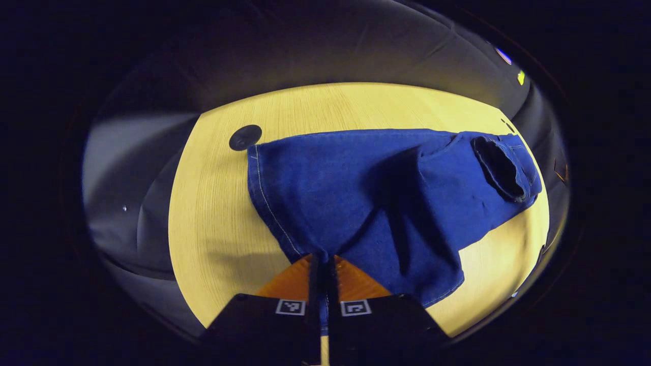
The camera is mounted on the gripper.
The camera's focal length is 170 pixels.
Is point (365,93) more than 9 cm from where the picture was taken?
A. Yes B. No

A.

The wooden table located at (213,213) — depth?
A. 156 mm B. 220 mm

A.

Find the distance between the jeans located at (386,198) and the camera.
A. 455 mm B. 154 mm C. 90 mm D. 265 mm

B.

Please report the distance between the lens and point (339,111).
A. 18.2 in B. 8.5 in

B.

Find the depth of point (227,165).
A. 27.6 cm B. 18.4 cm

B.

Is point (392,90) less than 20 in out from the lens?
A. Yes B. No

A.

